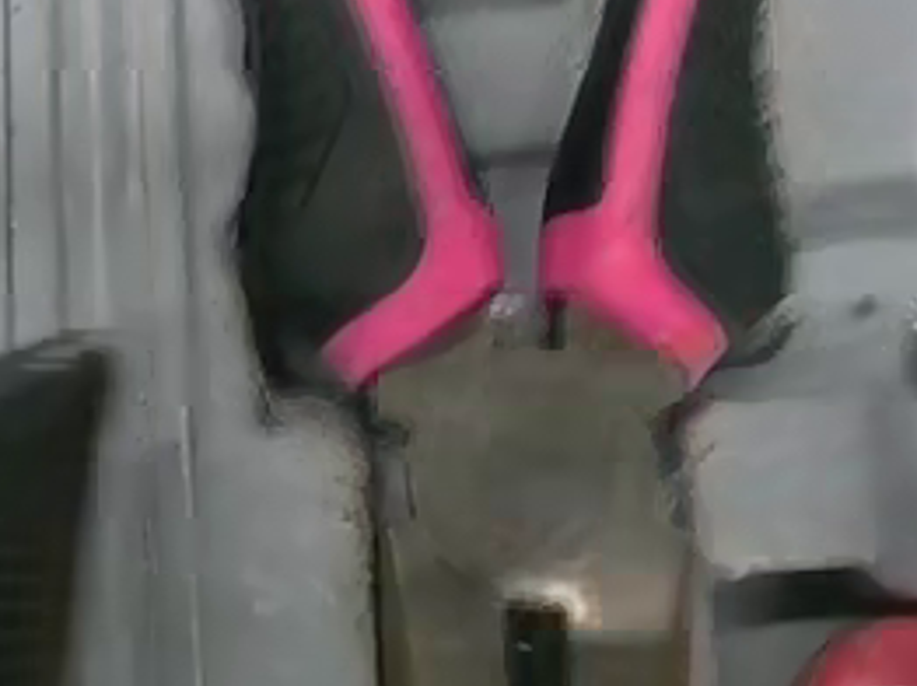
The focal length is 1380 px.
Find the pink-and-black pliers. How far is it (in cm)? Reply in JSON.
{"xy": [523, 467], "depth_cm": 11.4}
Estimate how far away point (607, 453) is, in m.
0.114
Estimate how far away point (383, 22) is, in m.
0.118
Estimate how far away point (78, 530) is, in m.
0.098
